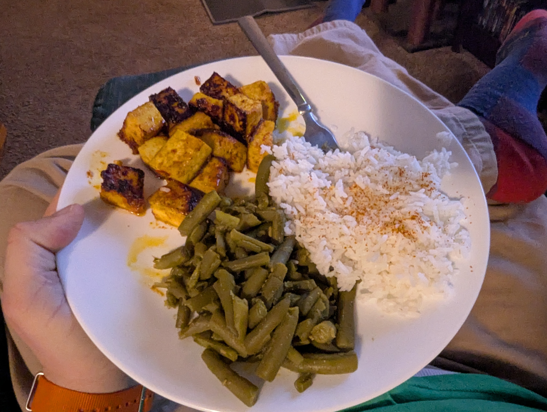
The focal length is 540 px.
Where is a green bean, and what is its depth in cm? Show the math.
Location: (325, 363)
Opposite edges: (283, 366), (356, 361)
Apparent size = √((356 - 283)² + (366 - 361)²) = 73 px
Physical size ≈ 4.0 cm
Distance from the camera = focal length · physical size / apparent size = 540 · 4.0 / 73 = 29.6 cm
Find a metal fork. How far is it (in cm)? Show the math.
Location: (289, 85)
Opposite edges: (243, 17), (330, 149)
Apparent size = √((330 - 243)² + (149 - 17)²) = 158 px
Physical size ≈ 11.3 cm
Distance from the camera = focal length · physical size / apparent size = 540 · 11.3 / 158 = 38.6 cm
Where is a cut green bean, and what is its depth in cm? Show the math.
Location: (278, 346)
Opposite edges: (263, 378), (296, 307)
Apparent size = √((296 - 263)² + (378 - 307)²) = 78 px
Physical size ≈ 4.2 cm
Distance from the camera = focal length · physical size / apparent size = 540 · 4.2 / 78 = 29.1 cm
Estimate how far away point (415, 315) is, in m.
0.309
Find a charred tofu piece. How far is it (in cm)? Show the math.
Location: (181, 157)
Opposite edges: (154, 169), (207, 145)
Apparent size = √((207 - 154)² + (169 - 145)²) = 58 px
Physical size ≈ 3.8 cm
Distance from the camera = focal length · physical size / apparent size = 540 · 3.8 / 58 = 35.4 cm
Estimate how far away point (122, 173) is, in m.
0.339
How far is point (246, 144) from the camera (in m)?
0.381
